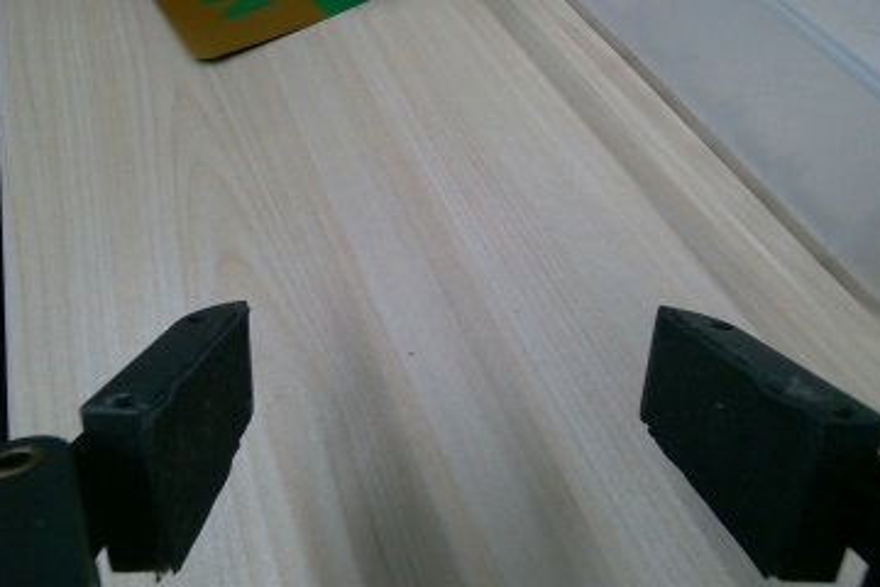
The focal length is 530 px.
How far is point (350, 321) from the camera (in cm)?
15.4
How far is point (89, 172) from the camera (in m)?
0.191
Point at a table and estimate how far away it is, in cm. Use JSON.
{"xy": [392, 245], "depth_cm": 16.5}
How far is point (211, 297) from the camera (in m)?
0.162
